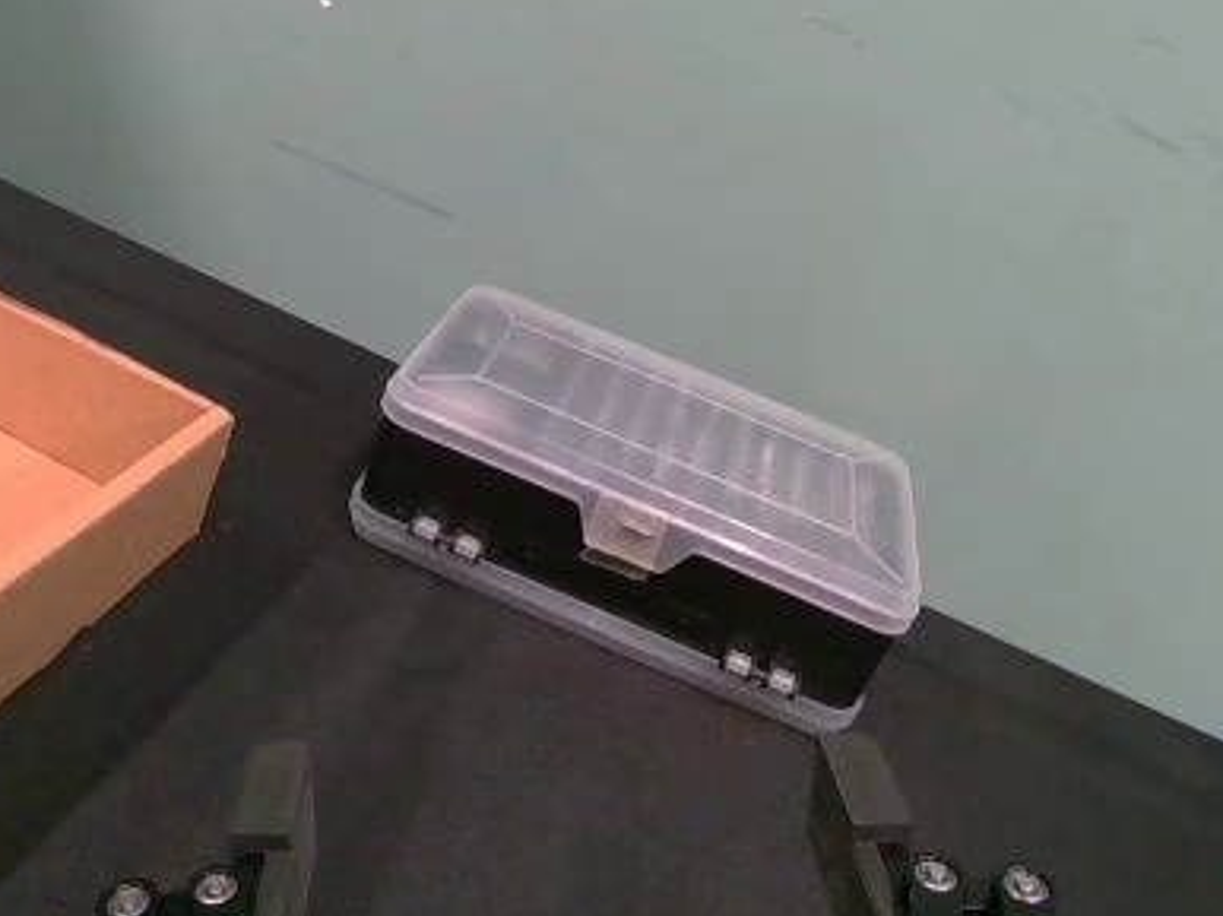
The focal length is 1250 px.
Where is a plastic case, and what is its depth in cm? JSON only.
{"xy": [657, 511], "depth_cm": 33.5}
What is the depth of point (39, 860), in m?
0.239
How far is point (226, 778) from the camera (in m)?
0.272
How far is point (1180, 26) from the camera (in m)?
0.568
